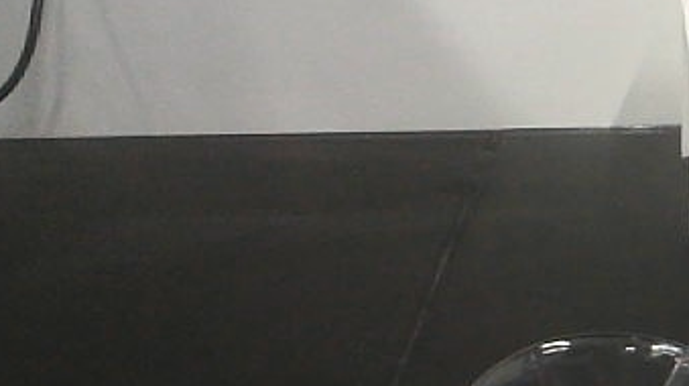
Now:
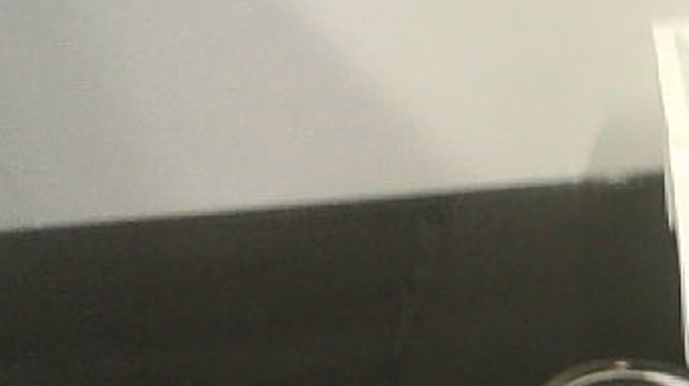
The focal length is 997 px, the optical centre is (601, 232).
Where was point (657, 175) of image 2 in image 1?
[673, 124]
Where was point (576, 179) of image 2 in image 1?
[607, 124]
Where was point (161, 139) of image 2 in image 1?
[268, 66]
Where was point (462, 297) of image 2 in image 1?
[513, 193]
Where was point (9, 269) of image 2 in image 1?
[135, 160]
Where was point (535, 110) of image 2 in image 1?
[578, 65]
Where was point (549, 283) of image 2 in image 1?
[584, 188]
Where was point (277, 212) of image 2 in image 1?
[357, 135]
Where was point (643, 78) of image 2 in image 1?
[669, 43]
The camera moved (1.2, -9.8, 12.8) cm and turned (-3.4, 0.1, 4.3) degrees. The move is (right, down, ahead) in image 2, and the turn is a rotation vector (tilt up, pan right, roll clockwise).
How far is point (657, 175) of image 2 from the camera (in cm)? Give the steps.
In image 1: (673, 124)
Lens distortion: small
Without the rotation = (673, 124) rotated by (3.4, -0.1, -4.3) degrees = (661, 59)
Shift in y = 59 − 175 = -116 px
Pixels from centre = 59 − 232 = -173 px
Depth = (focal length × move down − pixels from centre × move ahead) / shift = (997 × (-9.8) − (-173) × 12.8) / (-116) = (-9770.6 − (-2214.4)) / (-116) = -7556.2 / (-116) = 65.1 cm
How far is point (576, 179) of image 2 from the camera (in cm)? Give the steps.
In image 1: (607, 124)
Lens distortion: small
Without the rotation = (607, 124) rotated by (3.4, -0.1, -4.3) degrees = (595, 64)
Shift in y = 64 − 179 = -115 px
Pixels from centre = 64 − 232 = -168 px
Depth = (focal length × move down − pixels from centre × move ahead) / shift = (997 × (-9.8) − (-168) × 12.8) / (-115) = (-9770.6 − (-2150.4)) / (-115) = -7620.2 / (-115) = 66.3 cm
